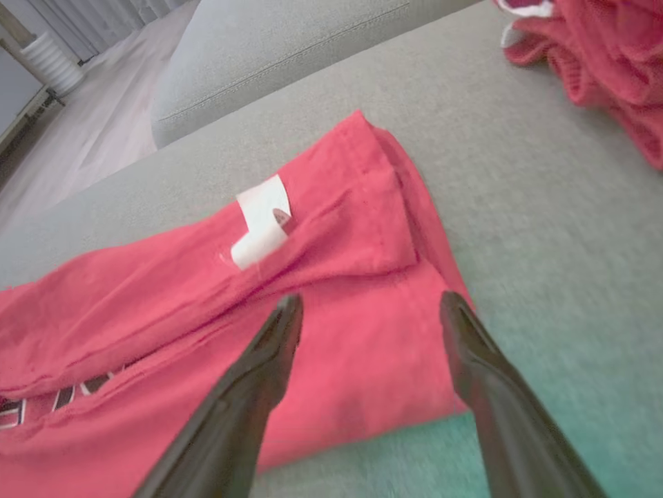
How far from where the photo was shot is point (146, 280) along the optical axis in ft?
0.605

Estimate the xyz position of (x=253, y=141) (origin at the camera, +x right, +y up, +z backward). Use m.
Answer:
(-0.060, 0.083, -0.277)

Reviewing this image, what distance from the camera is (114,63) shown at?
2.838 meters

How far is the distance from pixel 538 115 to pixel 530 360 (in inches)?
5.18

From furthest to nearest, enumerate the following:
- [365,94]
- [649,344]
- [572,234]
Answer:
[365,94]
[572,234]
[649,344]

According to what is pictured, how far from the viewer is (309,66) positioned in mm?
491

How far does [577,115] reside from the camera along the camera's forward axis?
0.162 meters

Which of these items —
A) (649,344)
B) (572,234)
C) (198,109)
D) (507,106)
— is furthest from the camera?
(198,109)

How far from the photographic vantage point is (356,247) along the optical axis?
0.477 ft

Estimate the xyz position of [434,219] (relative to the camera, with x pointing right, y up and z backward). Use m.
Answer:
(0.047, 0.013, -0.153)

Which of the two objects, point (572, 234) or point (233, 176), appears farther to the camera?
point (233, 176)

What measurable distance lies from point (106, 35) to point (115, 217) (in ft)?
13.448

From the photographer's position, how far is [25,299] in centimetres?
21.7

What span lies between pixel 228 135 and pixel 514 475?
0.314 meters

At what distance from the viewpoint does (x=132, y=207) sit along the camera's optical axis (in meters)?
0.296

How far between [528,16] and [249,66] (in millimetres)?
428

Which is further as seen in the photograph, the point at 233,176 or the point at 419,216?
the point at 233,176

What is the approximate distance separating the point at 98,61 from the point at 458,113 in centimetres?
398.1

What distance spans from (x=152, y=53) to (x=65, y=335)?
112.86 inches

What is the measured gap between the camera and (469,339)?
8.1cm

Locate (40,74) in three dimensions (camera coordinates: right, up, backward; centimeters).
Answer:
(-204.8, 122.7, -258.9)

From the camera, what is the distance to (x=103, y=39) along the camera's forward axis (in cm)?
340.0

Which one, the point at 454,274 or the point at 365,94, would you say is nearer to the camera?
the point at 454,274
